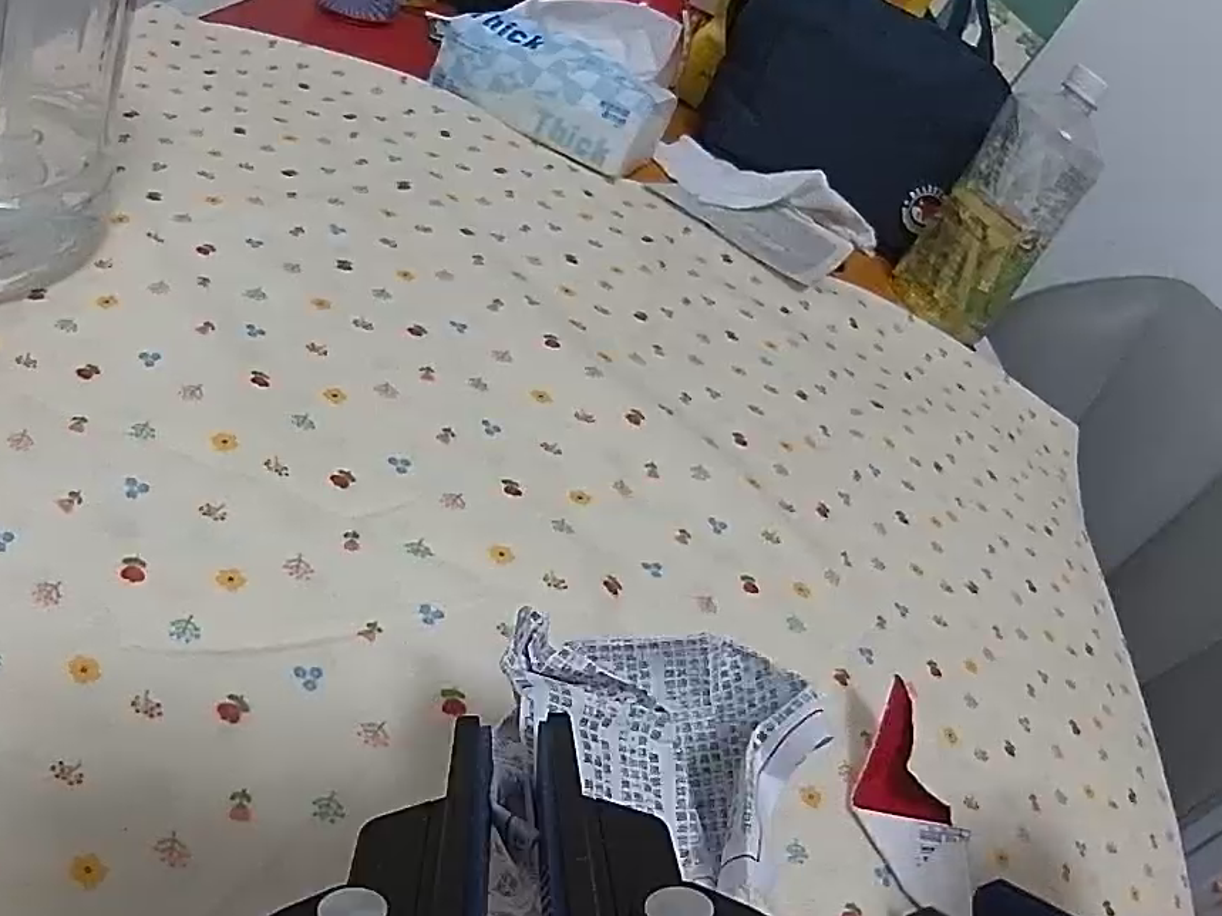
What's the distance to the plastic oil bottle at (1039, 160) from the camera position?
48.5 centimeters

